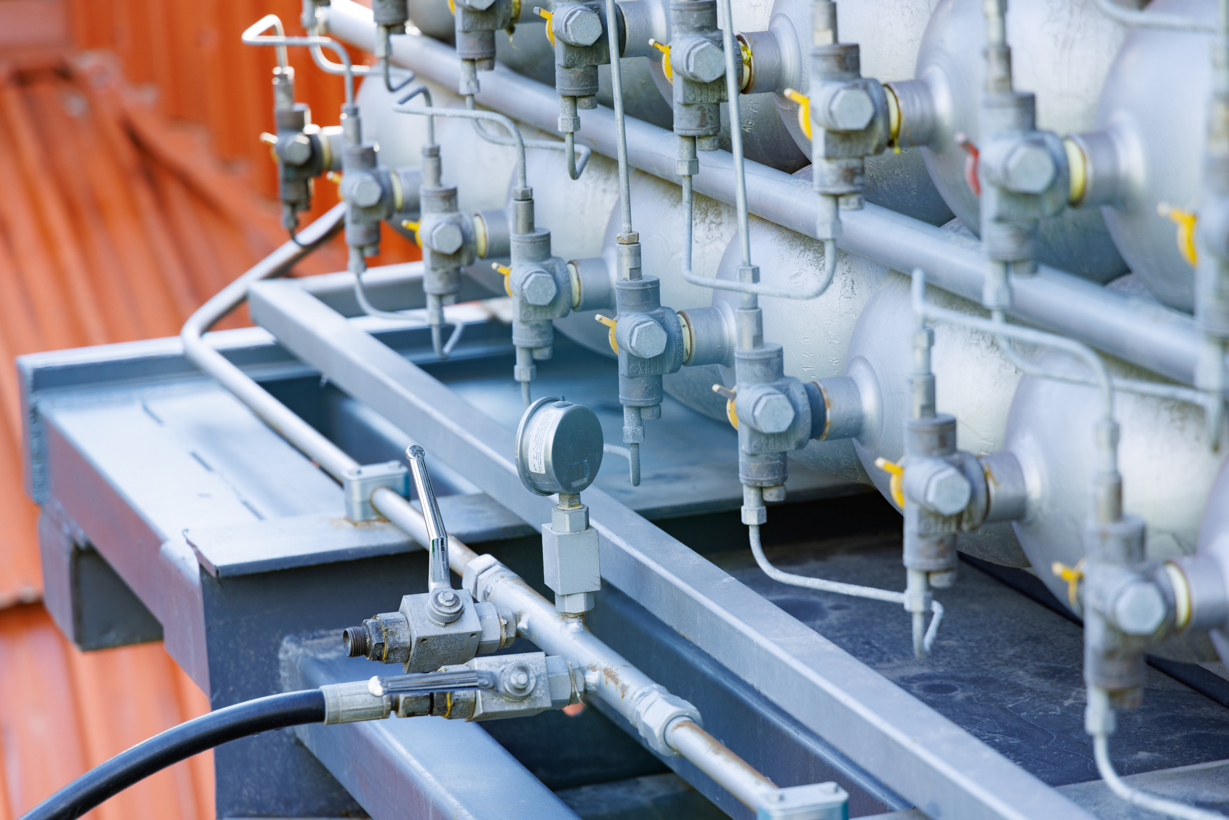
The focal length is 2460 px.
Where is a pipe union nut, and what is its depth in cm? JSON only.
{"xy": [663, 718], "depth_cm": 198.5}
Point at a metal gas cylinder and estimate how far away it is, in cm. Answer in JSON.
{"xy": [955, 394], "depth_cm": 202.4}
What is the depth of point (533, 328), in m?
2.470
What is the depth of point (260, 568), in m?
2.426
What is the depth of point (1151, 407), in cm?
181.1
